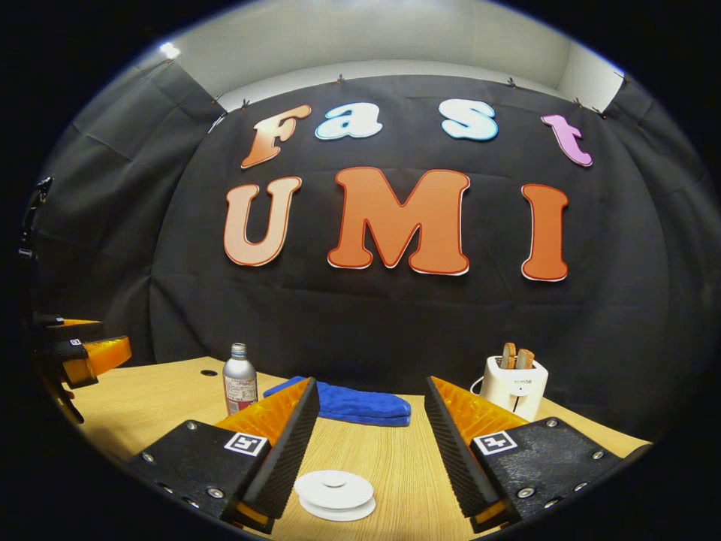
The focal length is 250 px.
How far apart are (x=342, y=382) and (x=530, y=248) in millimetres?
705

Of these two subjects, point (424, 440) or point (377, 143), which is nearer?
point (424, 440)

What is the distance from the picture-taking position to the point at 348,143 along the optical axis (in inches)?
28.42

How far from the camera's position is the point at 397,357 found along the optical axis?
634 millimetres

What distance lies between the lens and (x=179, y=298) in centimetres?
75.4

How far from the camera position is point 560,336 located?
0.499 meters

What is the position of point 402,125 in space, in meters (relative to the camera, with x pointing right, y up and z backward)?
(0.143, 0.579, -0.694)

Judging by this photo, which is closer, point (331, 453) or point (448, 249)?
point (331, 453)

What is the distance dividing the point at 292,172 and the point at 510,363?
0.905 m

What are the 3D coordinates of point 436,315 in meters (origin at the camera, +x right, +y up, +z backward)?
(0.205, -0.136, -0.614)

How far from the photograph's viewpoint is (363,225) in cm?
66.1

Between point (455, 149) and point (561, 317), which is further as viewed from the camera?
point (455, 149)

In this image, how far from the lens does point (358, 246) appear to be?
65.6 cm

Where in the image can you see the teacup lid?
[334, 491]

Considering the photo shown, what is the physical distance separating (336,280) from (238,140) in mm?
916

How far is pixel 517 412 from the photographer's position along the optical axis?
31.9 cm

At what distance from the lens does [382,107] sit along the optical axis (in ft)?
2.416

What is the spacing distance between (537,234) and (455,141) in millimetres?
416
